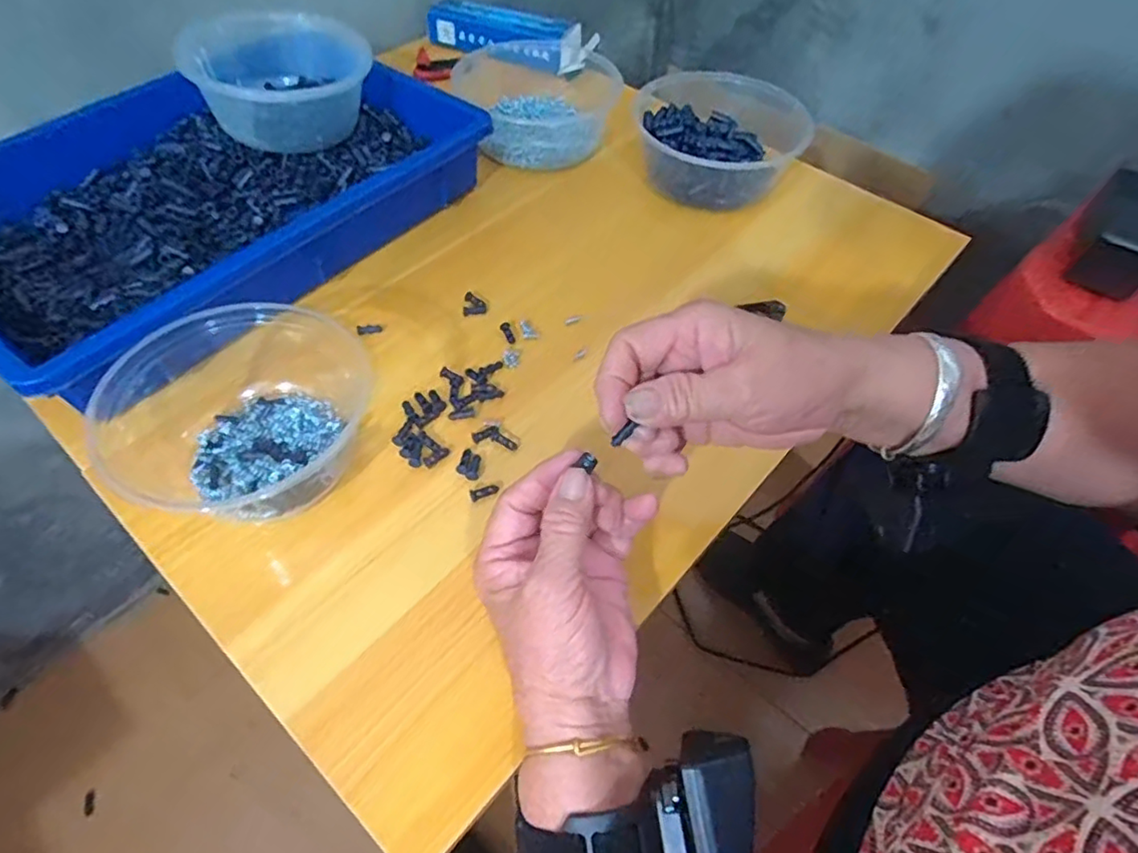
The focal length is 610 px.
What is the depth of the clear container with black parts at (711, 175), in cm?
50.6
